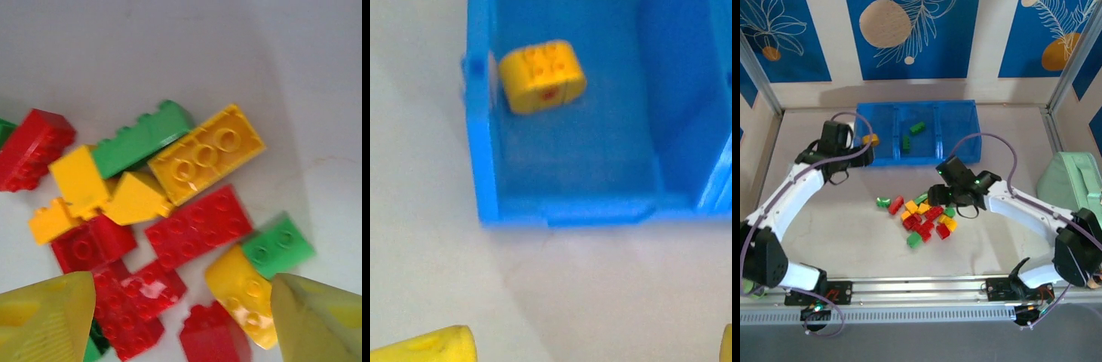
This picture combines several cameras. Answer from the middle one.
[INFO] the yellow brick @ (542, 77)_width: 6.0 cm
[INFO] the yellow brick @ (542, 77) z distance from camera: 25.9 cm
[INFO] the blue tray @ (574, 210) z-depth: 22.8 cm
